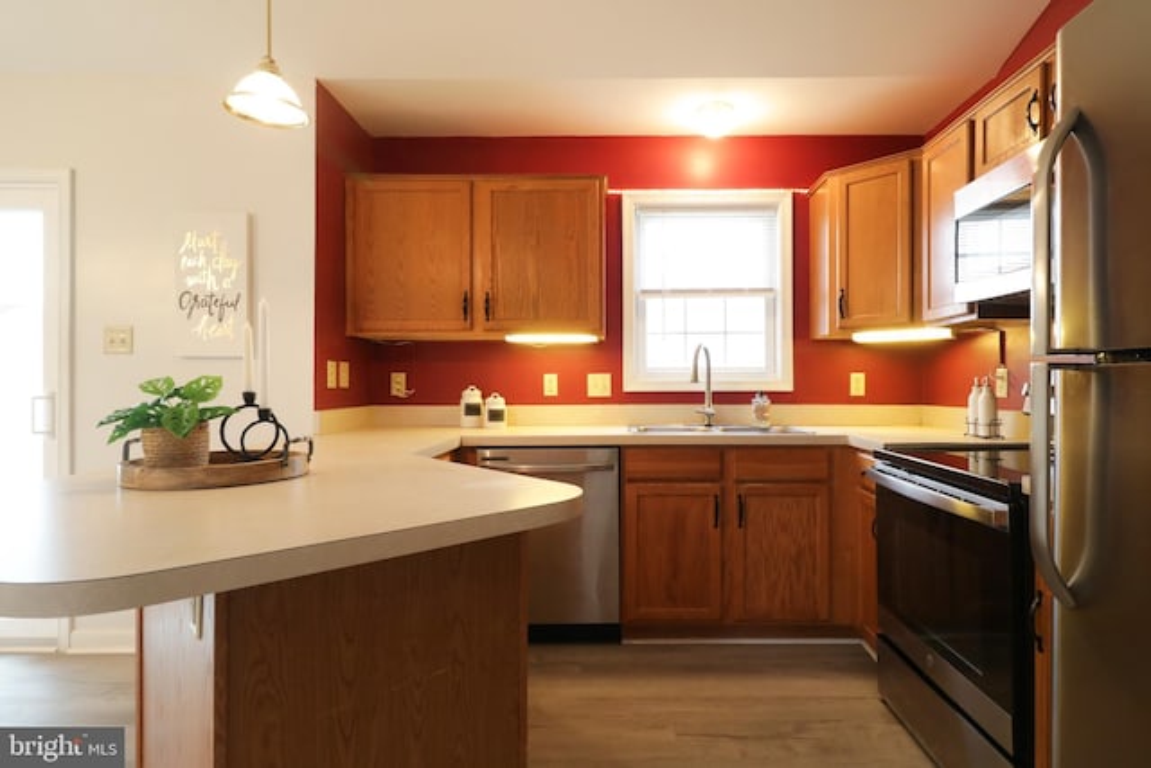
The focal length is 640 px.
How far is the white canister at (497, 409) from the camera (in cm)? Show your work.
Edges: (496, 392), (495, 428)
Actual span ~ 18.1 cm
Span in the image = sqrt((496 - 495)**2 + (428 - 392)**2) = 36 px
Distance from the camera = focal length * actual span / span in the image = 640 * 18.1 / 36 = 321.8 cm
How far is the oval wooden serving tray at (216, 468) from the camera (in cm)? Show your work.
Edges: (119, 478), (312, 459)
Actual span ~ 38.8 cm
Span in the image = sqrt((312 - 119)**2 + (478 - 459)**2) = 194 px
Distance from the camera = focal length * actual span / span in the image = 640 * 38.8 / 194 = 128.0 cm
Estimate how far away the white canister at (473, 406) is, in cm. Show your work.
Edges: (472, 384), (471, 427)
Actual span ~ 21.5 cm
Span in the image = sqrt((472 - 471)**2 + (427 - 384)**2) = 43 px
Distance from the camera = focal length * actual span / span in the image = 640 * 21.5 / 43 = 320.0 cm
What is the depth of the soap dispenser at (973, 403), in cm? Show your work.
Edges: (974, 376), (970, 436)
Actual span ~ 25.0 cm
Span in the image = sqrt((974 - 970)**2 + (436 - 376)**2) = 60 px
Distance from the camera = focal length * actual span / span in the image = 640 * 25.0 / 60 = 266.7 cm
